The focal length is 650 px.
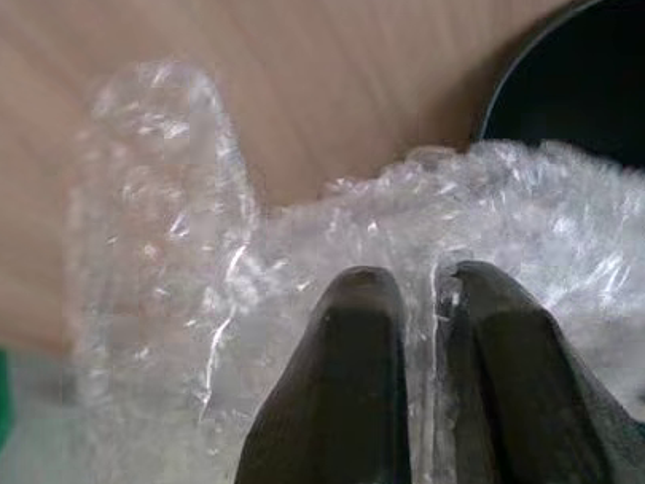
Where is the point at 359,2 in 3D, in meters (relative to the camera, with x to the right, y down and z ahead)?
(0.020, -0.128, 0.345)

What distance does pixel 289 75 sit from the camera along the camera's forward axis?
0.37 metres

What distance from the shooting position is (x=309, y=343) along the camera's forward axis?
75mm

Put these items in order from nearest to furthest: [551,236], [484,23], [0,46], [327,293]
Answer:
[327,293], [551,236], [0,46], [484,23]

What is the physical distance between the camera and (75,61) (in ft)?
1.03

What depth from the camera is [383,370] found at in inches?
2.61

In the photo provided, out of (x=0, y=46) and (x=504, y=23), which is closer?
(x=0, y=46)

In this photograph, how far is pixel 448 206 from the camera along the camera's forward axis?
0.404 ft

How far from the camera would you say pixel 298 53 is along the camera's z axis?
36.0cm

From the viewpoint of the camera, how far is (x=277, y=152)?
436 mm

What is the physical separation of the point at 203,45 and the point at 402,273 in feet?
0.85

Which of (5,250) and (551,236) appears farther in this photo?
(5,250)

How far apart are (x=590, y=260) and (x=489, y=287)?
5.0cm

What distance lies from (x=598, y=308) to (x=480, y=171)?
0.117 ft

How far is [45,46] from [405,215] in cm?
24.2

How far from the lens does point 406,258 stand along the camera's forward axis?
0.11 metres

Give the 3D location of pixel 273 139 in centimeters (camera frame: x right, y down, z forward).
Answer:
(-3.1, -6.6, 42.0)
